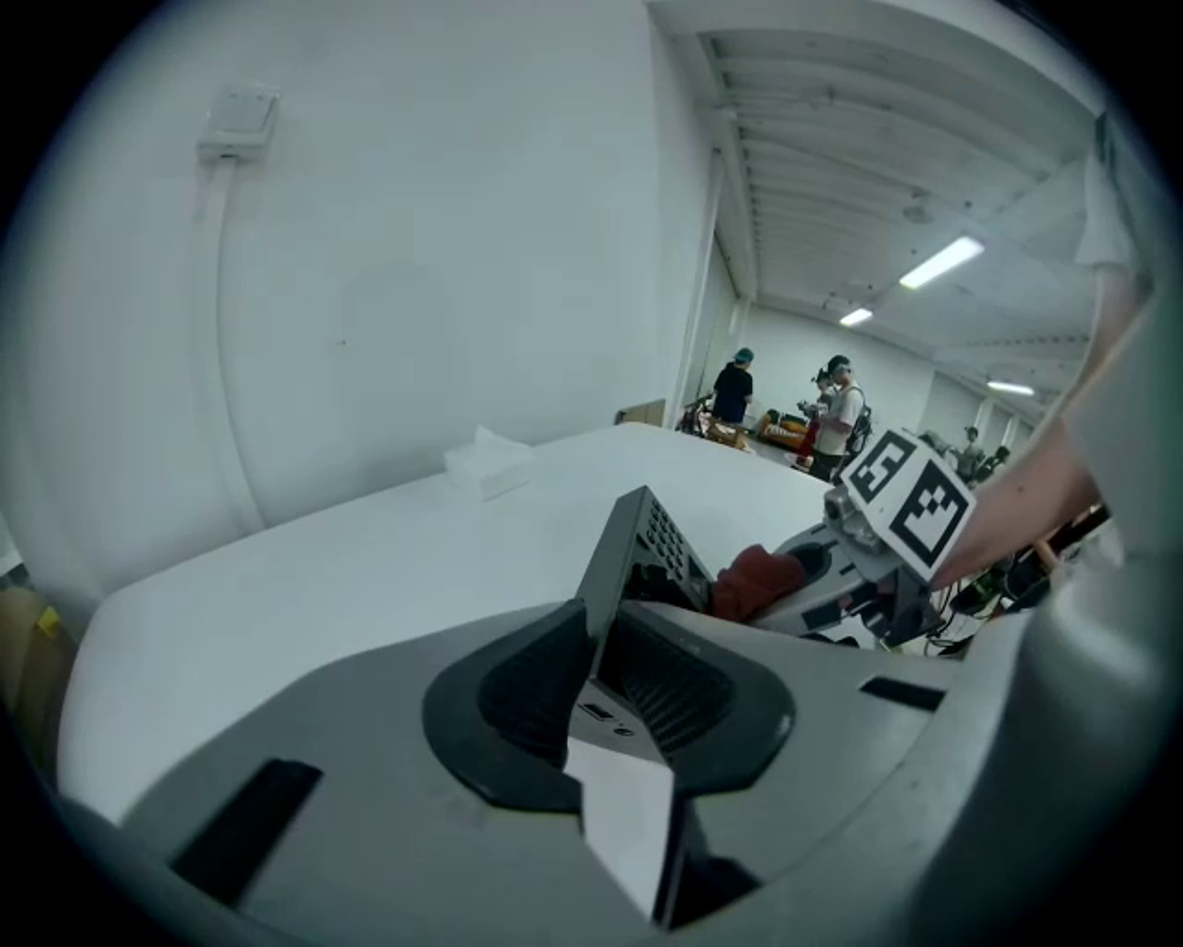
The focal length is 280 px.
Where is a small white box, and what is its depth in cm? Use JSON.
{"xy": [487, 468], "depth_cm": 35.1}
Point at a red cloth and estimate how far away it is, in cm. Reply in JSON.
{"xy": [762, 578], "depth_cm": 19.1}
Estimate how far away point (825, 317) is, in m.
3.425
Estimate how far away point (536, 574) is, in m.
0.268
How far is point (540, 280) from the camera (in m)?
0.545
